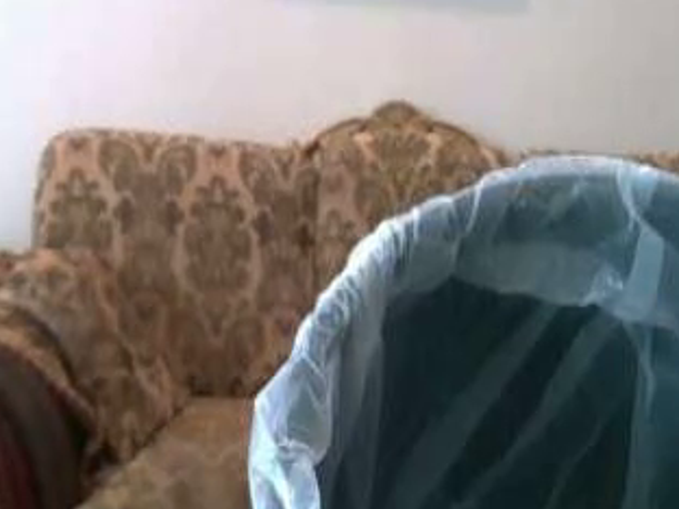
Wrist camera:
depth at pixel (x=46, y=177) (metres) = 1.82
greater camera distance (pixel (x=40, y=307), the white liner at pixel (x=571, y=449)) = pixel (x=40, y=307)
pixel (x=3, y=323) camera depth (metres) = 1.30
